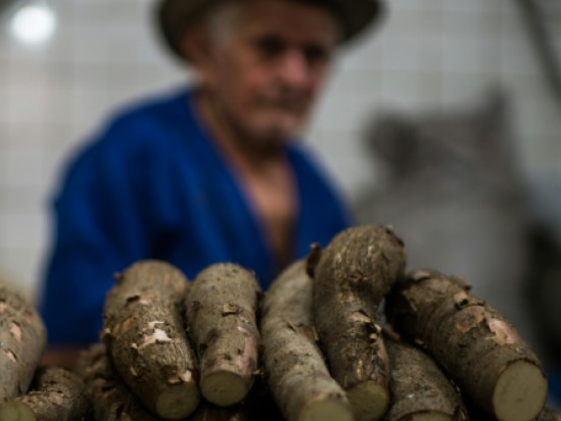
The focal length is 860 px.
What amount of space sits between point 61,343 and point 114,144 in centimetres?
58

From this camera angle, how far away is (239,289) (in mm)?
1029

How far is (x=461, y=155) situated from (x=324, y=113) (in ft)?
2.24

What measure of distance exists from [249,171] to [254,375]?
1755mm

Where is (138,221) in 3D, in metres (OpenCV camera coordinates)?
(-0.39, 0.03, 2.38)

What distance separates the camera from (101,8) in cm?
360

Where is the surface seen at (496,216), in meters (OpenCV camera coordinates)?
(0.78, 0.02, 3.16)

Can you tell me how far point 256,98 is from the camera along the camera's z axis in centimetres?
248

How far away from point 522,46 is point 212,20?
1900 millimetres

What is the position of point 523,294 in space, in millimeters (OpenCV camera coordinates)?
(877, 304, 3144)

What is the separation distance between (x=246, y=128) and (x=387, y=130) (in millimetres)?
1227

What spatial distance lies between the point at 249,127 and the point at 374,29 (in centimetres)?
144

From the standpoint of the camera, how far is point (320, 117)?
3760mm

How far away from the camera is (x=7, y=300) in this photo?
1059 mm

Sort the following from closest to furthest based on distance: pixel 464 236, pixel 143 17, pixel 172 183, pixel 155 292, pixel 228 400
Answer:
pixel 228 400, pixel 155 292, pixel 172 183, pixel 464 236, pixel 143 17

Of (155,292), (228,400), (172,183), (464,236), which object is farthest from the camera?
(464,236)

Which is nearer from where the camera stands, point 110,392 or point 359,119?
point 110,392

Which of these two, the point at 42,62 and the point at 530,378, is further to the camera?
the point at 42,62

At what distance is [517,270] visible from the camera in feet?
10.3

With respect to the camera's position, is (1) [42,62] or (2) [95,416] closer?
(2) [95,416]

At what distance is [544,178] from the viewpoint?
353 cm

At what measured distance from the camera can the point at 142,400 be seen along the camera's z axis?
91cm

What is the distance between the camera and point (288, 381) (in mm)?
848
